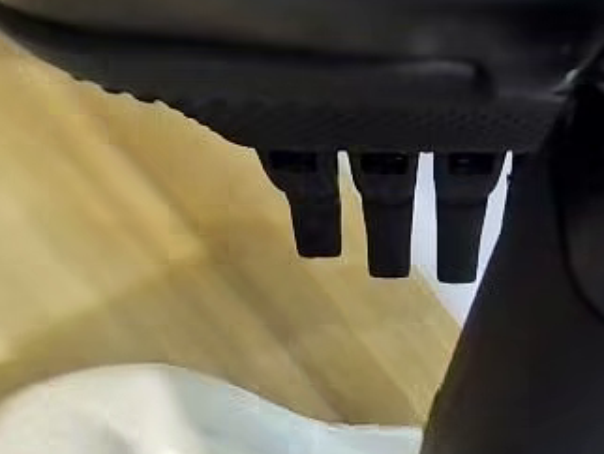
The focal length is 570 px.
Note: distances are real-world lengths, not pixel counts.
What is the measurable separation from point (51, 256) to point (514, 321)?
16.6 cm

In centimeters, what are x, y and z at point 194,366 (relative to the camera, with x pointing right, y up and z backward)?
(-3.7, -5.0, -21.4)

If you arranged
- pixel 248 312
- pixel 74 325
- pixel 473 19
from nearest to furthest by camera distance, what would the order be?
1. pixel 473 19
2. pixel 74 325
3. pixel 248 312

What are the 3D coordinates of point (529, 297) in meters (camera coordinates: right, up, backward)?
(0.025, -0.008, -0.059)

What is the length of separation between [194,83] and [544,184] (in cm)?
3.8

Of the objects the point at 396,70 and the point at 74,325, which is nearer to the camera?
the point at 396,70

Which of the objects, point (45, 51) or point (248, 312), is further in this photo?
point (248, 312)

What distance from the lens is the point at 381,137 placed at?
66 mm

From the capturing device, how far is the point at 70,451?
15.6cm

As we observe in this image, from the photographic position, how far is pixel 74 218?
21.5cm

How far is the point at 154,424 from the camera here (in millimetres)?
167

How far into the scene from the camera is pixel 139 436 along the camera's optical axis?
0.546ft

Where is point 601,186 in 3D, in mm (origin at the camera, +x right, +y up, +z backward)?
(29, 4, -50)

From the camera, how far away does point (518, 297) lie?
0.061 metres

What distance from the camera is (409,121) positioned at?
0.199 ft

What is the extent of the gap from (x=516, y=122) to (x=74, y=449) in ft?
0.473

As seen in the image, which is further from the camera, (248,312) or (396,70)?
(248,312)

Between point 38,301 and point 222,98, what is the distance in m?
0.137

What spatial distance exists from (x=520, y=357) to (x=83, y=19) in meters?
0.056

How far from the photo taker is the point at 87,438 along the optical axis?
0.527 feet

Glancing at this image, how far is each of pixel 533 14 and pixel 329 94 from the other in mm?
21

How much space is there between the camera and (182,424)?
6.67 inches

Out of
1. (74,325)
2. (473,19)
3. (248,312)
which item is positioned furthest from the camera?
(248,312)
